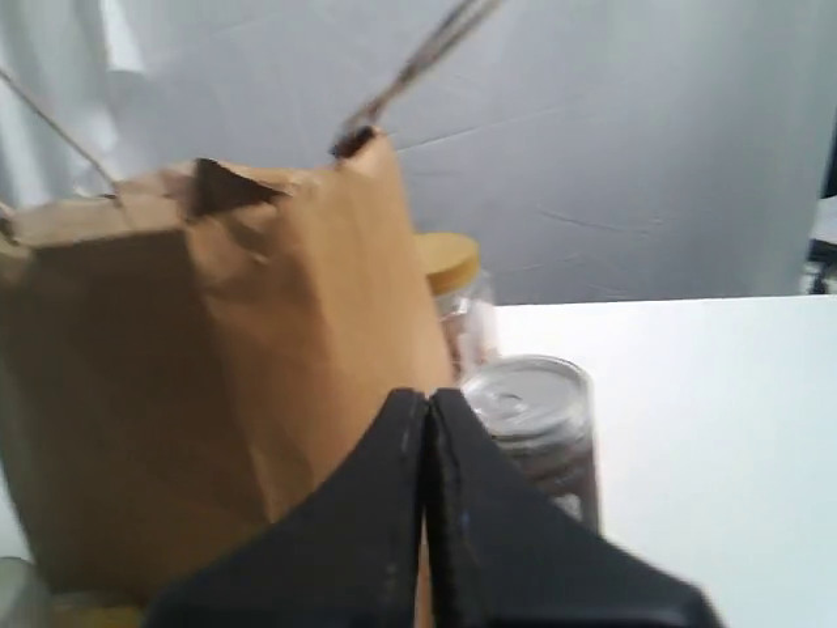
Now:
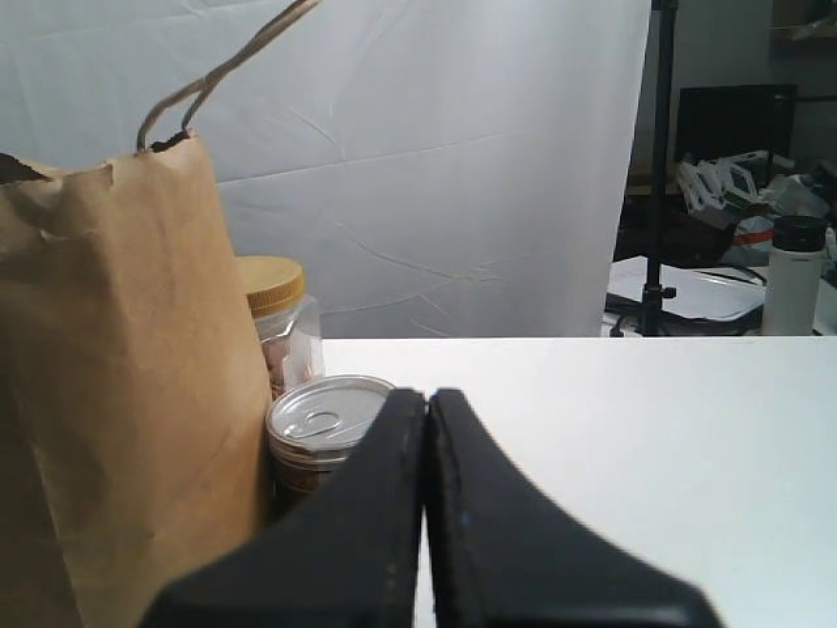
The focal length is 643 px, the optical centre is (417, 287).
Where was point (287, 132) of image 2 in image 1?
[449, 94]
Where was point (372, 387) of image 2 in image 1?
[556, 372]
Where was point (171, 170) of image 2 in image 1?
[364, 175]
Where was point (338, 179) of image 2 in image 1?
[502, 138]
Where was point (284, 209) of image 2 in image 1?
[449, 172]
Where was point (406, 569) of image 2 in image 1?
on the gripper
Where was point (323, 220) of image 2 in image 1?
[488, 180]
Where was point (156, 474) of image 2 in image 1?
hidden
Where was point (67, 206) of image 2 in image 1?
[276, 228]
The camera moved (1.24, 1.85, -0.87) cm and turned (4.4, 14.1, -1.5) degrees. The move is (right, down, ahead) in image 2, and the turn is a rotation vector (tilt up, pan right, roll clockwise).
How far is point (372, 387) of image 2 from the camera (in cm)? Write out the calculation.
In image 1: (556, 372)
Lens distortion: small
Corrected for the turn = (556, 372) rotated by (-4.4, -14.1, 1.5) degrees = (393, 422)
Disparity in y = 422 - 387 = 35 px
Pixels from centre = 422 - 287 = 135 px
Depth = (focal length * move down - pixels from centre * move ahead) / disparity = (643 * 1.85 - 135 * (-0.87)) / 35 = (1189.55 - (-117.45)) / 35 = 1307 / 35 = 37.3 cm
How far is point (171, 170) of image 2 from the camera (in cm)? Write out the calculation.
In image 1: (364, 175)
Lens distortion: small
Corrected for the turn = (364, 175) rotated by (-4.4, -14.1, 1.5) degrees = (202, 218)
Disparity in y = 218 - 170 = 48 px
Pixels from centre = 218 - 287 = -69 px
Depth = (focal length * move down - pixels from centre * move ahead) / disparity = (643 * 1.85 - (-69) * (-0.87)) / 48 = (1189.55 - 60.03) / 48 = 1129.52 / 48 = 23.5 cm
